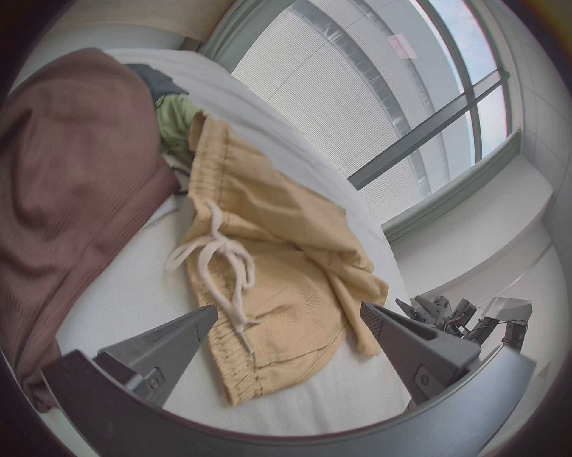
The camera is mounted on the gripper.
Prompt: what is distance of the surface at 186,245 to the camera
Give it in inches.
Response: Looks like 4.6in.

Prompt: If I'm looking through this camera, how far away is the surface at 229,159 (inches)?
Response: Depth: 5.5in.

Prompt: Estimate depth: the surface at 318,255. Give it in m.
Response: 0.223m, roughly.

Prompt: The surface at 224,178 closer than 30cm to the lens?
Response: yes

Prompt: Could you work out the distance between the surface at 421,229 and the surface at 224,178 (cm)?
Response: About 233.4cm, straight-line.

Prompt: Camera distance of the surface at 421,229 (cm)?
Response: The depth is 160.2cm.

